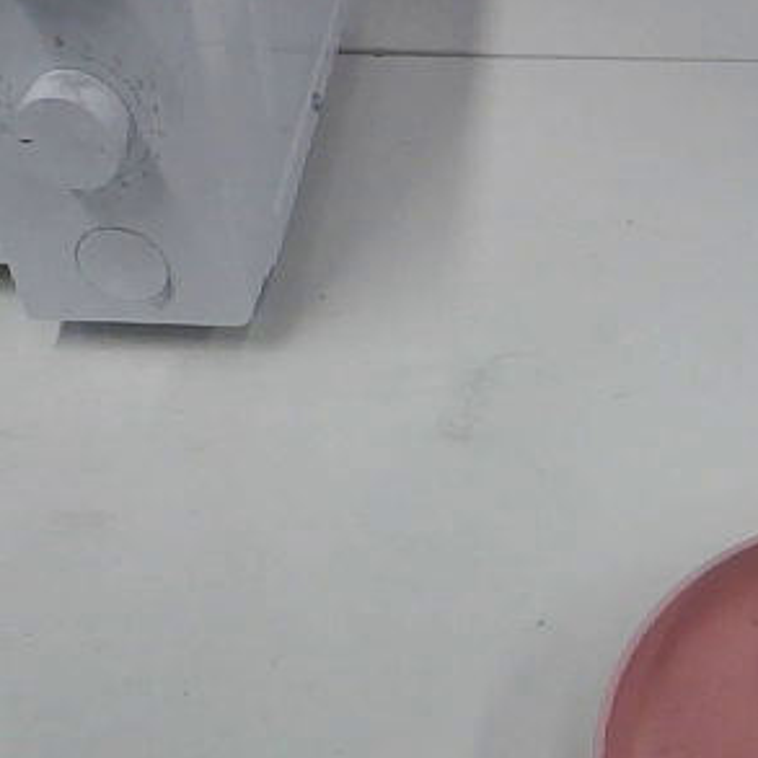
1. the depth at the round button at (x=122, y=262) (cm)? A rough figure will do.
50 centimetres
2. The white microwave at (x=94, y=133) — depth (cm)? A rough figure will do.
44 centimetres
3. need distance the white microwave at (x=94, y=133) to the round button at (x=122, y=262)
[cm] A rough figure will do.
7 centimetres
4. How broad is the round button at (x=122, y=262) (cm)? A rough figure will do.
3 centimetres
